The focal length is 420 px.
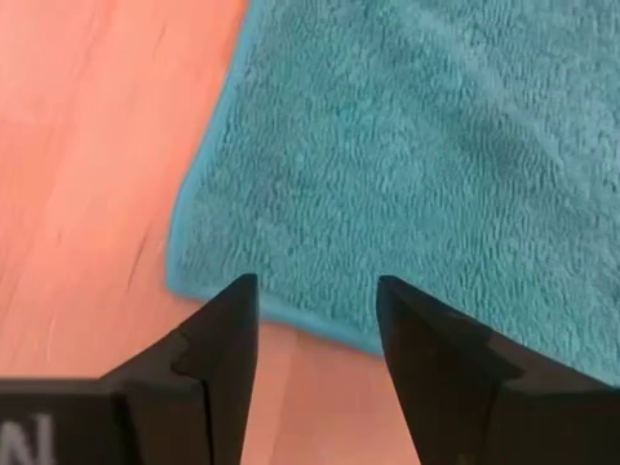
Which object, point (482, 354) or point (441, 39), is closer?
point (482, 354)

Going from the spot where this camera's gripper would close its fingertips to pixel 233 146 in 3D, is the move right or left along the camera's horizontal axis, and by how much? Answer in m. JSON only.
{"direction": "left", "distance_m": 0.028}

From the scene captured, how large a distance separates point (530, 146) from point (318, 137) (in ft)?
0.27

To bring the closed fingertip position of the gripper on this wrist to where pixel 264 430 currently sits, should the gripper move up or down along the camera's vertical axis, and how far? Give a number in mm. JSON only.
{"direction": "down", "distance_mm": 45}

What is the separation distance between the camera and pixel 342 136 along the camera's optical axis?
0.516 feet

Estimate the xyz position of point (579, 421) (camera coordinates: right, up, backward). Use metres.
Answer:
(0.030, -0.021, -0.049)

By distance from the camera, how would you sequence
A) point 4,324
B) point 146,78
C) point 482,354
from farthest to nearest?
point 146,78 → point 4,324 → point 482,354

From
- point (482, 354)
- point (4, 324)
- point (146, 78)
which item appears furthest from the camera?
point (146, 78)

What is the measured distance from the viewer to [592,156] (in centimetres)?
17.3

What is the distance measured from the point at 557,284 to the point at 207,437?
141mm

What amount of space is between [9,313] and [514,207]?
181mm

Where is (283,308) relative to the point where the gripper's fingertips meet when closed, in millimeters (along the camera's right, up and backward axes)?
(-10, -7, -32)

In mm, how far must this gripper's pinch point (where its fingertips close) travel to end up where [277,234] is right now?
42

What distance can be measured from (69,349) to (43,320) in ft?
0.04

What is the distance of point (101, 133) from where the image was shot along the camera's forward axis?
0.14 m

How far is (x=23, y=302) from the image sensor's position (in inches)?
5.01

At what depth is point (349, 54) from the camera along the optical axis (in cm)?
16.5

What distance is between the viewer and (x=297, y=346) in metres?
0.14

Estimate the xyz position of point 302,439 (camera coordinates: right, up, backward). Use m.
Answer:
(-0.003, -0.067, -0.134)

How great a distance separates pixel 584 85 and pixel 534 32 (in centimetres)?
3.0

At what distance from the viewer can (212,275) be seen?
0.14 m

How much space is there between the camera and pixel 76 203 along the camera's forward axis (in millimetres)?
136

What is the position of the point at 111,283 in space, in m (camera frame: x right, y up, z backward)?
(-0.066, -0.017, -0.133)

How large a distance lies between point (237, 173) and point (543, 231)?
11.5 cm

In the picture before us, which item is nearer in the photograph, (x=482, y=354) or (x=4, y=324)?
(x=482, y=354)

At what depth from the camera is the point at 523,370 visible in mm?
65

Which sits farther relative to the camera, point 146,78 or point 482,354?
point 146,78
